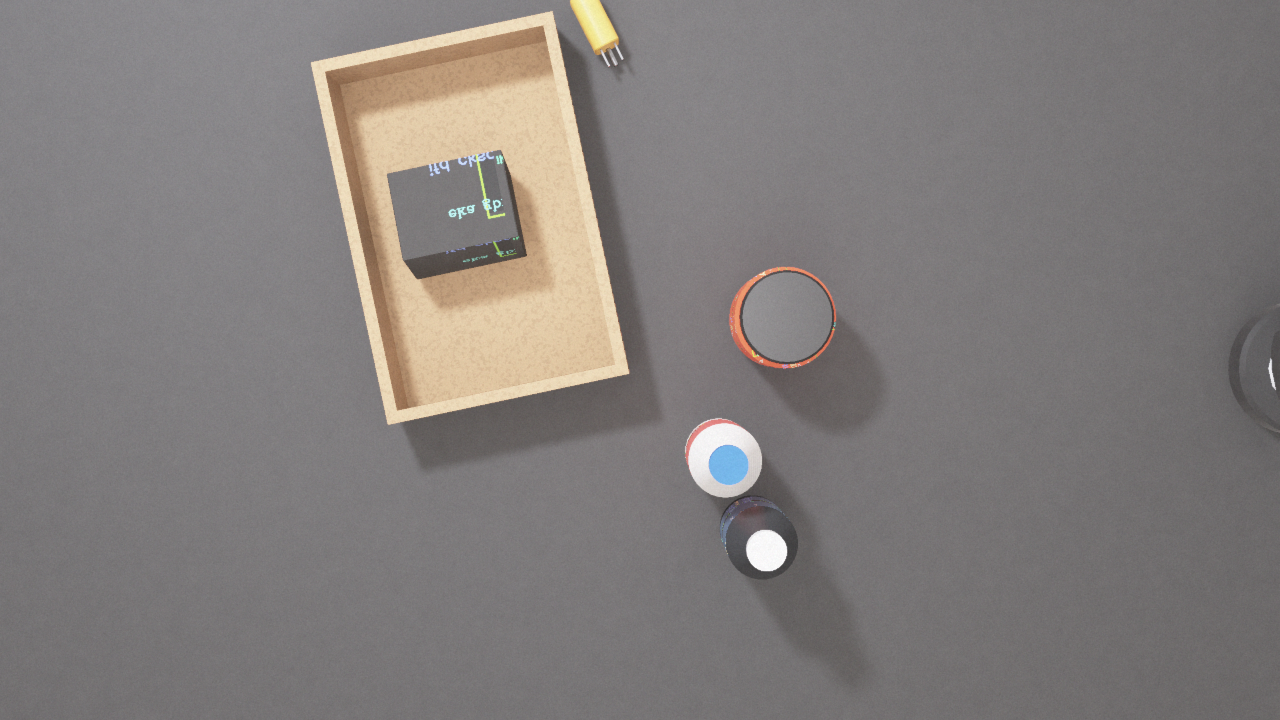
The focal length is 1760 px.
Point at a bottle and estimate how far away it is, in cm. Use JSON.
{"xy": [758, 537], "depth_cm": 133.2}
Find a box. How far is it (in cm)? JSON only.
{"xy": [456, 214], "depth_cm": 142.5}
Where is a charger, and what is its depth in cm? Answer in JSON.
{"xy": [597, 28], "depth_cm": 146.7}
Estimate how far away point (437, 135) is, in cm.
150.0
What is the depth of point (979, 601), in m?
1.505
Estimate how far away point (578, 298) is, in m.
1.501
